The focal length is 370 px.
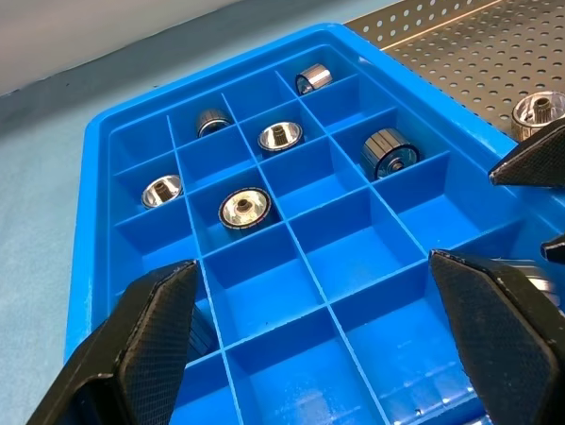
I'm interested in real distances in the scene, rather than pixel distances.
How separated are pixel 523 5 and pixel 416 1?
0.119 metres

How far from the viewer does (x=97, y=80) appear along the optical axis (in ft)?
1.514

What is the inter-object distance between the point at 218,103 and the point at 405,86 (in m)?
0.149

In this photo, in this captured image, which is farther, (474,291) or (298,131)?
(298,131)

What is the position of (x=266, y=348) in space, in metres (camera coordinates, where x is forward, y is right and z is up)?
(0.175, -0.008, -0.065)

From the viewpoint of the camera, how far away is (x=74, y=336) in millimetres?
163

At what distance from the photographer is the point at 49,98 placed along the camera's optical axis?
18.17 inches

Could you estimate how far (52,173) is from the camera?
35.8cm

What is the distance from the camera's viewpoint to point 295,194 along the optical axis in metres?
0.261

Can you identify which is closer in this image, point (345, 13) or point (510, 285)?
point (510, 285)

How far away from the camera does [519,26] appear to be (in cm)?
36.3

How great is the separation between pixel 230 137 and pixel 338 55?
11.2cm

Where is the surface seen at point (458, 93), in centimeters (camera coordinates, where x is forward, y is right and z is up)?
(31.5, 15.0, 10.2)

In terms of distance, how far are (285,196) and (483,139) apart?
0.418 feet

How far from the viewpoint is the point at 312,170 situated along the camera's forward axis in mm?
258

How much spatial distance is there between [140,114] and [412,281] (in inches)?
9.47

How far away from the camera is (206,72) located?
0.301m

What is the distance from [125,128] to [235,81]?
9.6 cm

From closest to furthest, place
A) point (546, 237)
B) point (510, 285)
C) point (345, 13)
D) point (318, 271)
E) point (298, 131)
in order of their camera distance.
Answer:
point (510, 285), point (546, 237), point (318, 271), point (298, 131), point (345, 13)

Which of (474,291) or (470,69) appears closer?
(474,291)

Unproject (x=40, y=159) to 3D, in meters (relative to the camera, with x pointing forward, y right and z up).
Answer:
(0.380, -0.254, 0.056)

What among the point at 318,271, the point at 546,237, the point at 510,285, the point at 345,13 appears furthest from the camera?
the point at 345,13

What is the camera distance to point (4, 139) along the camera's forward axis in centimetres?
42.3
